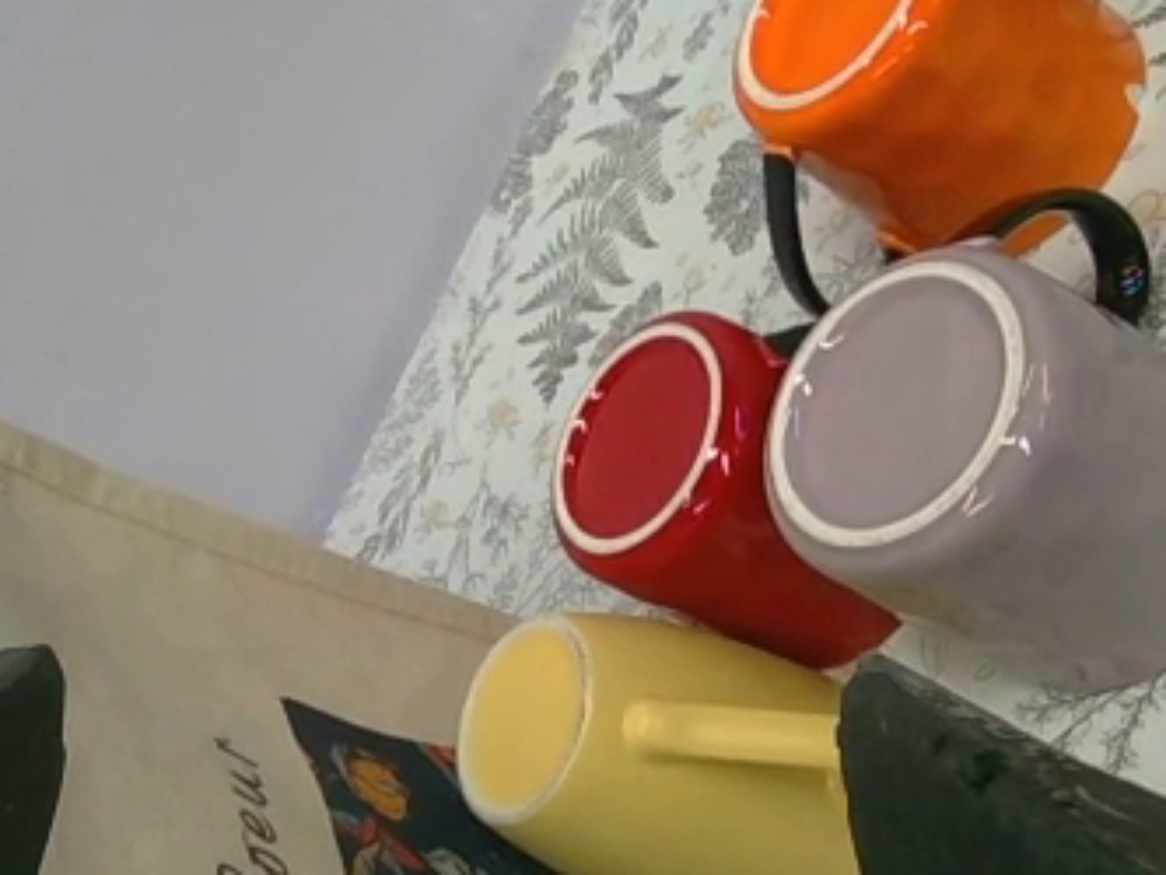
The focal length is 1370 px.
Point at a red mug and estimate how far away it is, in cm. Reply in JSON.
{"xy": [660, 463], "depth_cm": 37.4}
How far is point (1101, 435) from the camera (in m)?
0.285
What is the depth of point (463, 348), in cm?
67.3
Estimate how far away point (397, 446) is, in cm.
69.3
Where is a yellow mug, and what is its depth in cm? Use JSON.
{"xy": [646, 754], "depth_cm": 33.4}
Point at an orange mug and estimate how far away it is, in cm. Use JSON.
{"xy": [926, 68], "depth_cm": 35.7}
